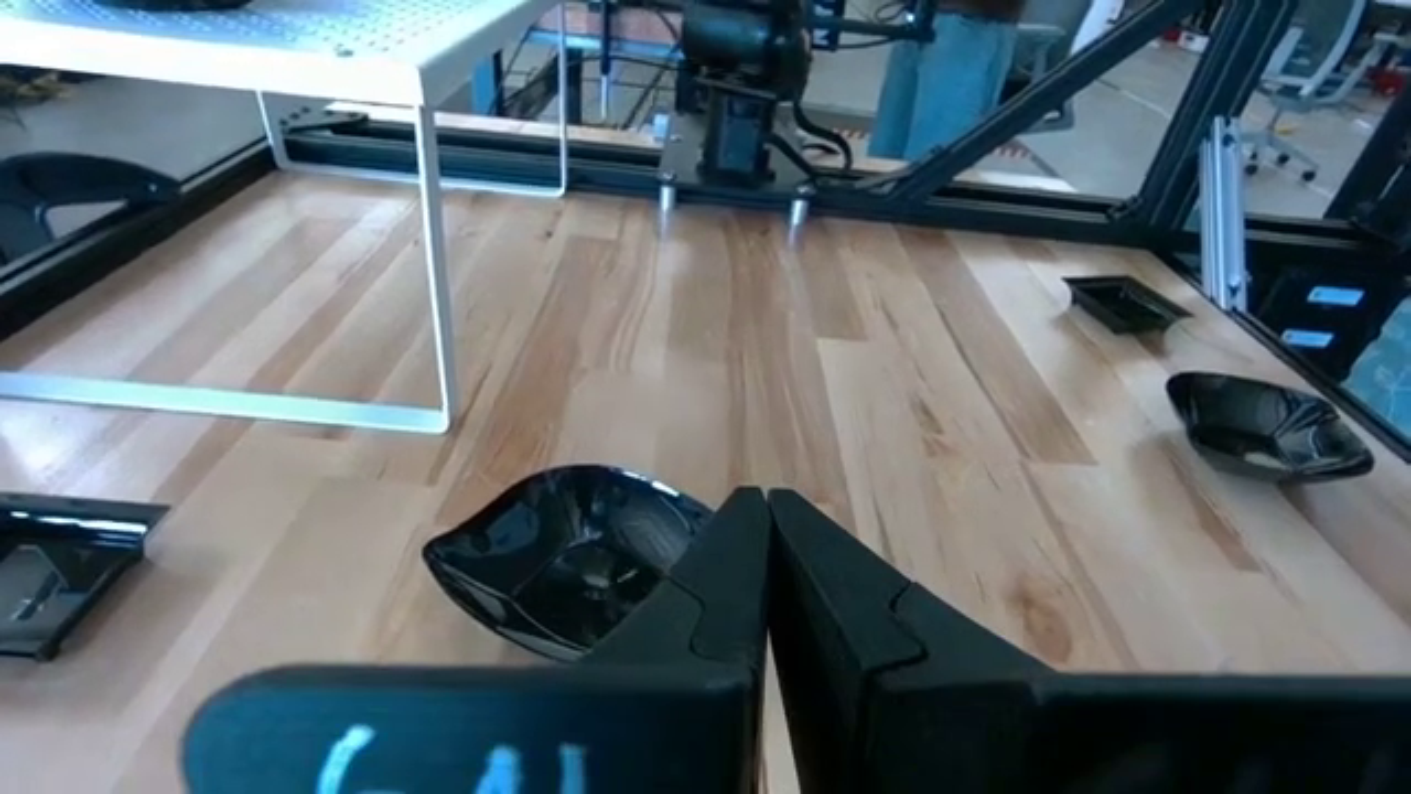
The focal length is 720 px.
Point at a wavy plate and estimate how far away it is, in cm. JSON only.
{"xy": [563, 559], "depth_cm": 26.1}
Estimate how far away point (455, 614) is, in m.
0.247
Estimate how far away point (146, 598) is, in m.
0.238
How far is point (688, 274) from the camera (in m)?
0.485
